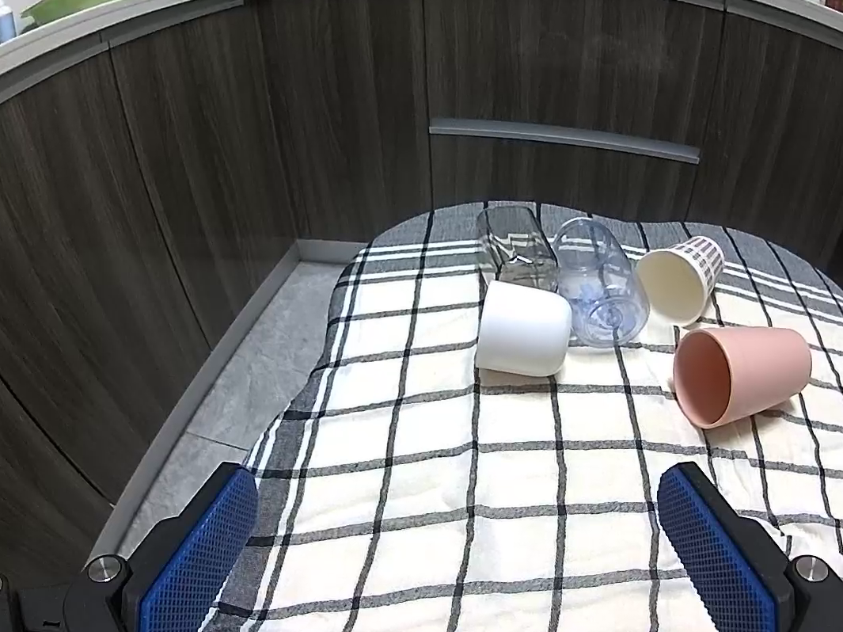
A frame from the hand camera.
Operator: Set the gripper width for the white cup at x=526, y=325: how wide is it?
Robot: ~0.064 metres
